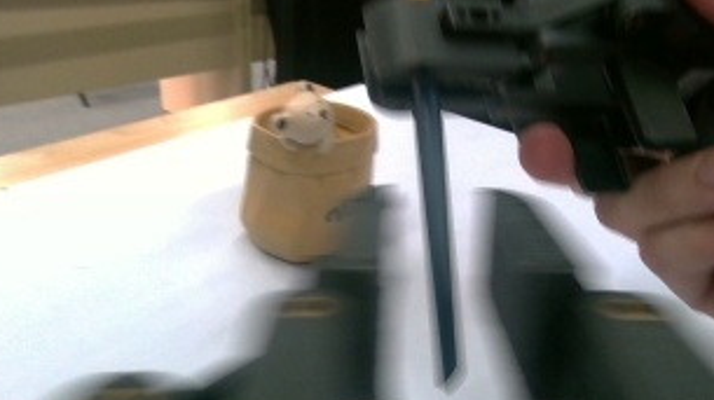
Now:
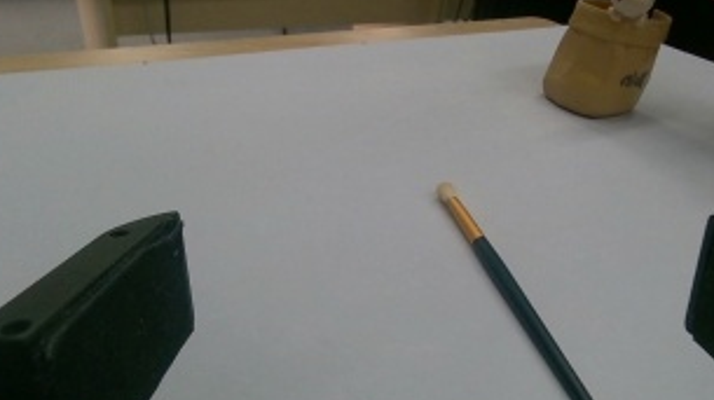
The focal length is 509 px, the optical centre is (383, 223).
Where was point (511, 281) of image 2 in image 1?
out of view
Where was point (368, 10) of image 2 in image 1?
[164, 63]
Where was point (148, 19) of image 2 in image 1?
out of view
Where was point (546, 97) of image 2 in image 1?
[249, 239]
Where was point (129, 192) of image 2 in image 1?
out of view
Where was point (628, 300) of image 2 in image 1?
out of view
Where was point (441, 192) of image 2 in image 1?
out of view
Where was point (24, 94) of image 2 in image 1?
out of view
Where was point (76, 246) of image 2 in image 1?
out of view
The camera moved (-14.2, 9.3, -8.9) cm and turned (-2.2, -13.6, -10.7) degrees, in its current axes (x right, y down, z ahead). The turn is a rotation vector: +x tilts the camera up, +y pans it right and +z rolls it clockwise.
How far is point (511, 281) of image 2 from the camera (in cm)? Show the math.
Match in image 1: out of view, so can't triangulate
Depth by eye ≈ 21.8 cm
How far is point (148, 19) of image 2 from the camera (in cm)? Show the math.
Match in image 1: out of view, so can't triangulate
Depth by eye ≈ 141.9 cm
